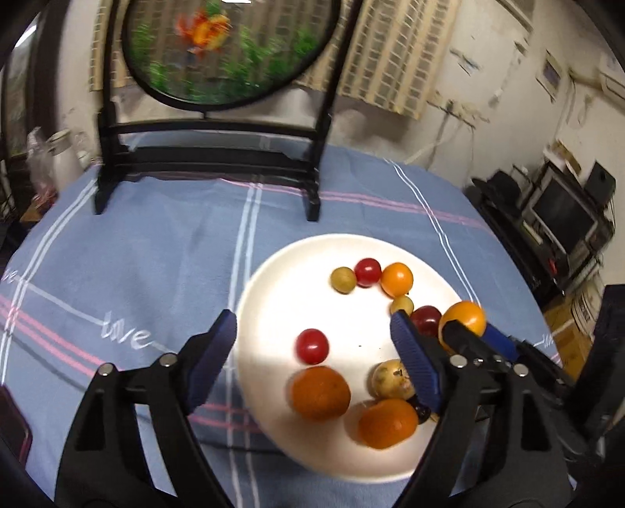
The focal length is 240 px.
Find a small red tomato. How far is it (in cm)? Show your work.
Location: (311, 344)
Opposite edges: (295, 346), (329, 346)
Size in pixels = 329 - 295 = 34 px
True size ≈ 2.7 cm
Distance = focal length · true size / size in pixels = 240 · 2.7 / 34 = 19.1 cm
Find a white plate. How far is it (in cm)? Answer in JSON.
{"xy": [289, 297], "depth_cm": 22.9}
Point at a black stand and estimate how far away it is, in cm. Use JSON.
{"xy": [276, 168], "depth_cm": 34.9}
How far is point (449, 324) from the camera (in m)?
0.14
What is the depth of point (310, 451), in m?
0.12
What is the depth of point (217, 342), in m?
0.09
